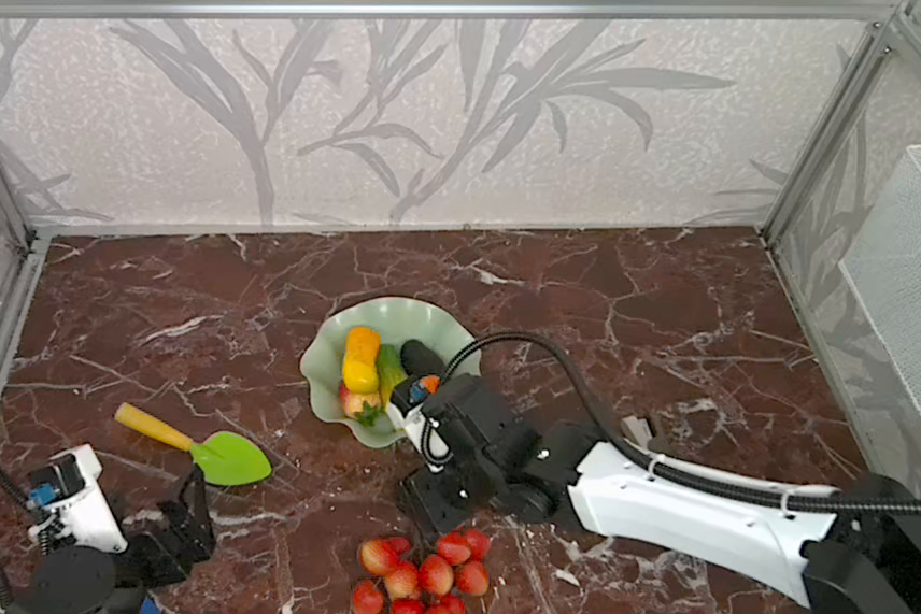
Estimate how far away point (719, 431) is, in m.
1.019
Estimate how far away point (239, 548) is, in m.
0.913
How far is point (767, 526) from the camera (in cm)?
49.5
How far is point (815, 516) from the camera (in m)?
0.486
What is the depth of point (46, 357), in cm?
109.3
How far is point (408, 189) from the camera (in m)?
1.224
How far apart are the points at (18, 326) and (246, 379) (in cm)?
35.1
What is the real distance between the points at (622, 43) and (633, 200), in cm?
28.8
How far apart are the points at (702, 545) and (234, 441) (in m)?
0.602
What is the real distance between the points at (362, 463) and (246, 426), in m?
0.157
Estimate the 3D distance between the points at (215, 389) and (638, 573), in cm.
56.6
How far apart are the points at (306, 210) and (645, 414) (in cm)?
58.6
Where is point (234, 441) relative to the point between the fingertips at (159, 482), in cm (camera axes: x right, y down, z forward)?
3.0, 0.5, 24.5
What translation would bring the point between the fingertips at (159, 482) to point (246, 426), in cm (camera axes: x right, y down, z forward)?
4.4, -1.1, 26.5
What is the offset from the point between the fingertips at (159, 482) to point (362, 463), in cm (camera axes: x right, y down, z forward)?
19.2, 3.0, 23.1
